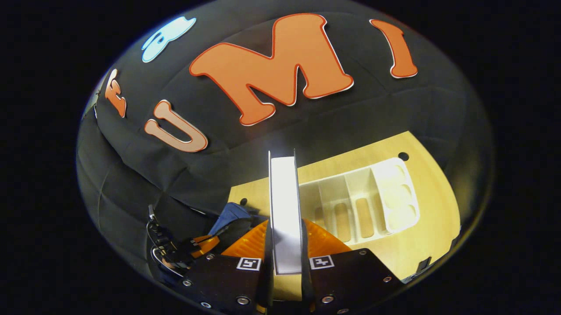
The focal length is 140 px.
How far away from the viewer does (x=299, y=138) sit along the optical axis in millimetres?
506

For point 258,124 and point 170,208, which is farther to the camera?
point 170,208

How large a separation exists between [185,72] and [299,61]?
11.67 inches

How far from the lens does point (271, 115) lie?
400 millimetres

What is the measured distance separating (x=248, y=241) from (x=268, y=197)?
596mm

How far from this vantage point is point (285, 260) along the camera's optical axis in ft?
0.355

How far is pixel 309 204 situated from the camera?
0.505 meters

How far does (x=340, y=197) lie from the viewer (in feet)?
1.523

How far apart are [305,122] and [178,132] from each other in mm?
475

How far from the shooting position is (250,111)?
14.83 inches

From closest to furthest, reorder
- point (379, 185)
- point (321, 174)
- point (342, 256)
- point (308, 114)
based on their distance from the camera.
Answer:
point (342, 256) → point (379, 185) → point (308, 114) → point (321, 174)

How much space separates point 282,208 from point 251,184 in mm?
689

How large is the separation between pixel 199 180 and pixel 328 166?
0.717m

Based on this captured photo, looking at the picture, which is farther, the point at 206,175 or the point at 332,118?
the point at 206,175

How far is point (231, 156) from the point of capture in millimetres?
579

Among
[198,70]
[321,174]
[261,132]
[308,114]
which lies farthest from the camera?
[321,174]

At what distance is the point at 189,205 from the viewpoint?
2.337 feet

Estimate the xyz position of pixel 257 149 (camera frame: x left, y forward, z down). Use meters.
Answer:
(0.096, 0.550, -0.055)

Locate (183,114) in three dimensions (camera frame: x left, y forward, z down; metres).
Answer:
(0.318, 0.348, -0.176)

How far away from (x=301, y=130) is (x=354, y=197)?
341 millimetres

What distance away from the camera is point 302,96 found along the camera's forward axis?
0.343 m

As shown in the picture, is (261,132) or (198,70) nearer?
(198,70)

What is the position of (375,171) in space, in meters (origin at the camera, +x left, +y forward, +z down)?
(-0.266, 0.331, 0.031)
